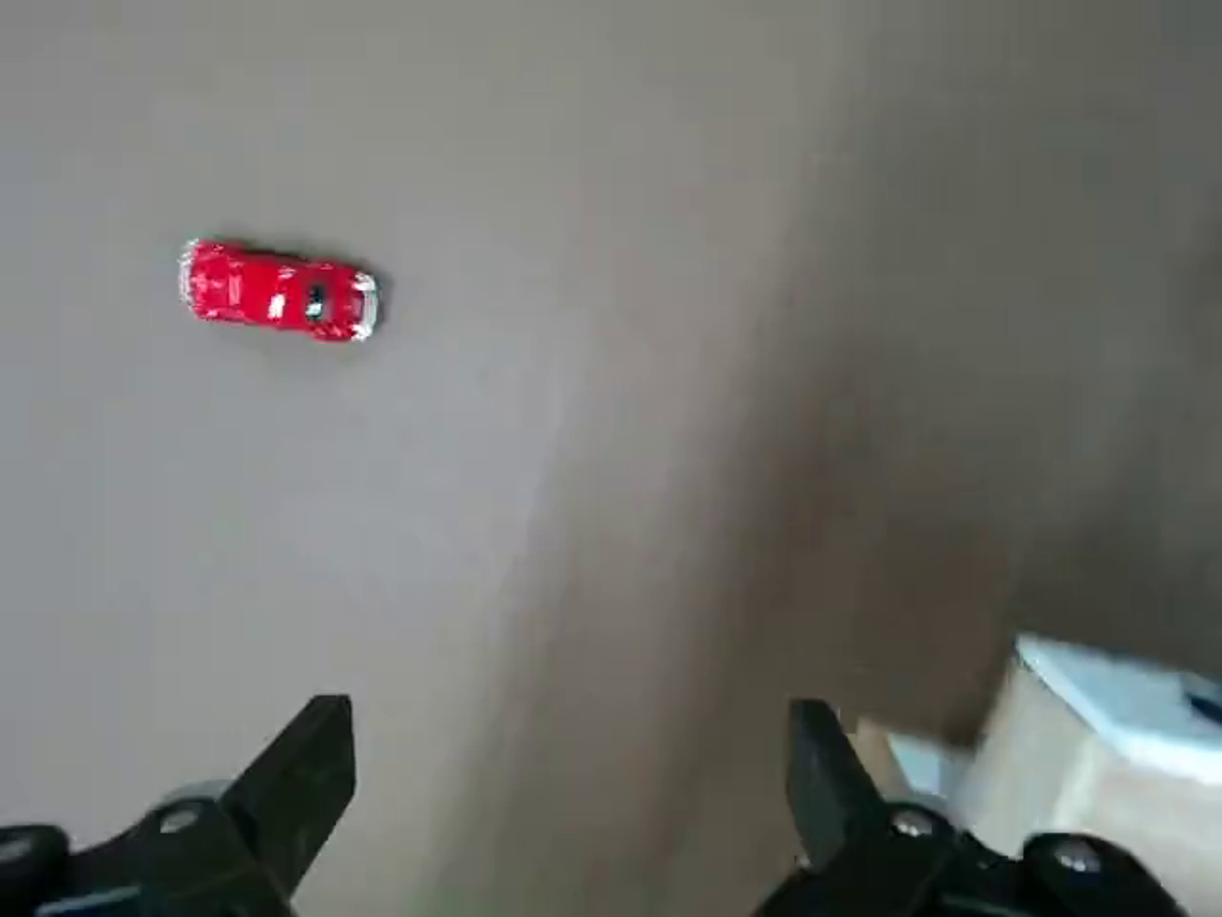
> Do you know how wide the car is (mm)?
Roughly 41 mm.
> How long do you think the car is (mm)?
Around 119 mm long.
